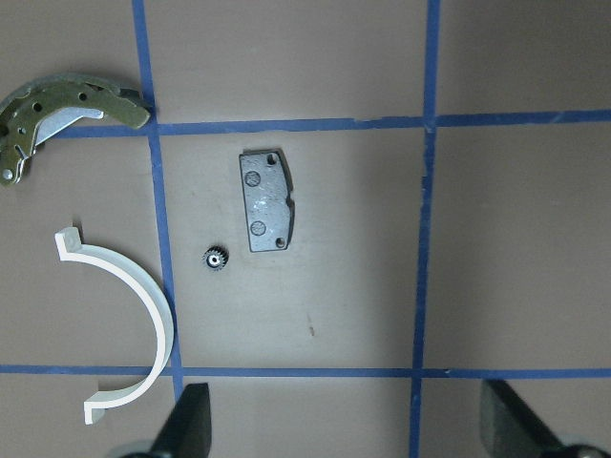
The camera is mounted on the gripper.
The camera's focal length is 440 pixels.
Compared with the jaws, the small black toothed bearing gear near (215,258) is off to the left.
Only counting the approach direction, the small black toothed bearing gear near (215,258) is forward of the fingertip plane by 25.2 cm.
